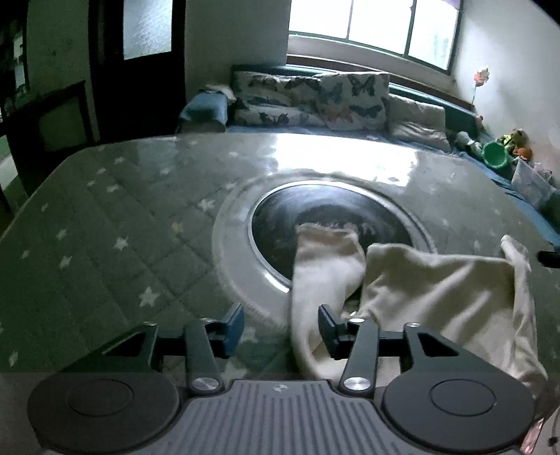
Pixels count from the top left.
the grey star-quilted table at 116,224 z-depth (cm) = 29.5
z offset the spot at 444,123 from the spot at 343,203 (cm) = 126.0
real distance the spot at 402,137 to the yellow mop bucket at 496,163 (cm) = no yellow mop bucket in this image
